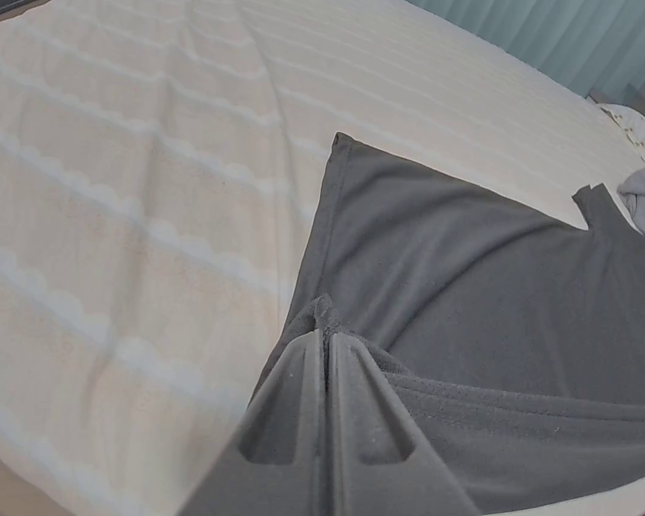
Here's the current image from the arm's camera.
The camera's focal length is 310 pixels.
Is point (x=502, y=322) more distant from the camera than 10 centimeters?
yes
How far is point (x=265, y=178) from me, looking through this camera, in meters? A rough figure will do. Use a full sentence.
Point (x=265, y=178) is at a depth of 0.25 meters.
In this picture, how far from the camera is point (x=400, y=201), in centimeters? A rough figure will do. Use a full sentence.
Along the camera's viewing axis, point (x=400, y=201) is 28 centimeters out.
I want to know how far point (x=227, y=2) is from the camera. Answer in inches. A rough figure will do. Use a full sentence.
The distance between the lens and point (x=227, y=2) is 17 inches.
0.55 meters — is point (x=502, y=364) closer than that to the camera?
yes
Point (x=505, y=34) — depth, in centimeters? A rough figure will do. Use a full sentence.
From where the picture was taken, point (x=505, y=34) is about 113 centimeters away.
